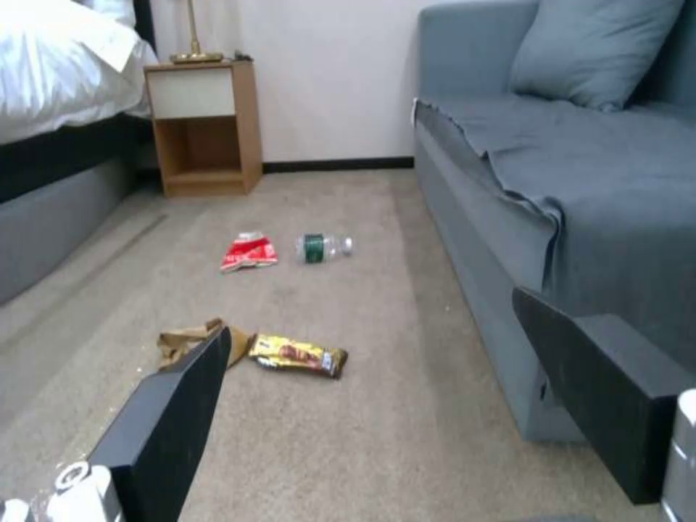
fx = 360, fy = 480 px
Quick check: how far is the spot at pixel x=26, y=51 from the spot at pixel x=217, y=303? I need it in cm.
~79.0 cm
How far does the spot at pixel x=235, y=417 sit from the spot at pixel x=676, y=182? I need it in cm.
~70.4 cm
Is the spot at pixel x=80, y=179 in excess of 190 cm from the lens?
nope
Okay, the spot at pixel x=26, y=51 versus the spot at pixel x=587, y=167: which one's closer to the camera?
the spot at pixel x=587, y=167
